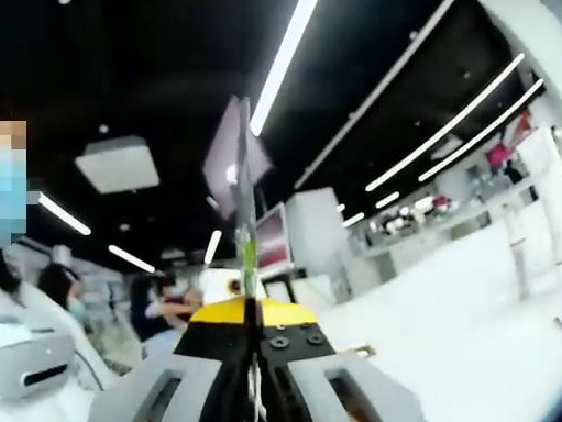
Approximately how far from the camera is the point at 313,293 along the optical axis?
212.5cm

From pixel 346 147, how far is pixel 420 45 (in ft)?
7.778

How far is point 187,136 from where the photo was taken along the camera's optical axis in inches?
105.68

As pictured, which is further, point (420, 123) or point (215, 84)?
point (420, 123)

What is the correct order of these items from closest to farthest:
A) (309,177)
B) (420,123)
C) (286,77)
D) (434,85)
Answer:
(286,77)
(434,85)
(420,123)
(309,177)

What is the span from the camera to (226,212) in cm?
124.8

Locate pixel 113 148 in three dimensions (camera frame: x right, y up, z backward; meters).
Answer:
(-1.887, 0.692, -2.090)

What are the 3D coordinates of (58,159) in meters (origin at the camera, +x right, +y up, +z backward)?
(-3.026, 0.660, -2.052)

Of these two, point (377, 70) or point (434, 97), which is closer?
point (377, 70)

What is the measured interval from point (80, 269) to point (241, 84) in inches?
207.51

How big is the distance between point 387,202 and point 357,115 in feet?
10.078

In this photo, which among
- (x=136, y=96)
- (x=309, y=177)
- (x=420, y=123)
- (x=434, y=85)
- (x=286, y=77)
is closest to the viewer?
(x=136, y=96)

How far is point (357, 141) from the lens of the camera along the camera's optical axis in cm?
396.8

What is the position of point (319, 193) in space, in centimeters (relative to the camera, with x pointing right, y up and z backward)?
(81.8, 35.5, -490.3)

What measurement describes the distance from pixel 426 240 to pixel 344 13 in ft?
8.720

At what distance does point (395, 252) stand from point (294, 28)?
2.813 metres

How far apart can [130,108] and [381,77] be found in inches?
120.51

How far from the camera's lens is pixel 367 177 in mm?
5124

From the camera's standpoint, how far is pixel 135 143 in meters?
2.201

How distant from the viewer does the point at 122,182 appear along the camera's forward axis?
8.650ft

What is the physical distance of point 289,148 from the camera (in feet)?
12.340

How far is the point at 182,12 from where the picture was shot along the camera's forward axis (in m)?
1.269

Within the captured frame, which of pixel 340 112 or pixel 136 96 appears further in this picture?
pixel 340 112
